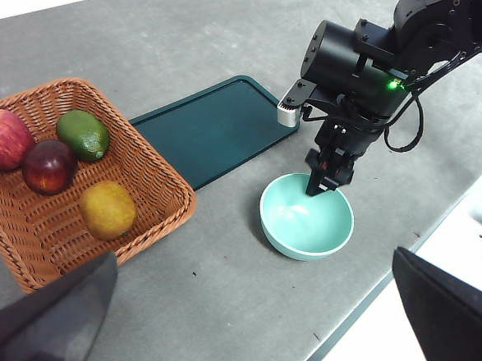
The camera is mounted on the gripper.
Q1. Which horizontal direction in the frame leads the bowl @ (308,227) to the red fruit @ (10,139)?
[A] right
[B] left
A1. B

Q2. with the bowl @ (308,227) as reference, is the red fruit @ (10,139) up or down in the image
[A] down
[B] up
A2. B

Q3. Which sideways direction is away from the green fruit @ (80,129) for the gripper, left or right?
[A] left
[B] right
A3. B

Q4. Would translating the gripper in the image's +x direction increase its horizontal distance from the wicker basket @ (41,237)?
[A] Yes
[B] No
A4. A

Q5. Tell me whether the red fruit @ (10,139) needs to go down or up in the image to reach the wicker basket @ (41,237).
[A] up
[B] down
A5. B

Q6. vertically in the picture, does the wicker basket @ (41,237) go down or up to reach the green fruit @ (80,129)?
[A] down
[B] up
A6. B

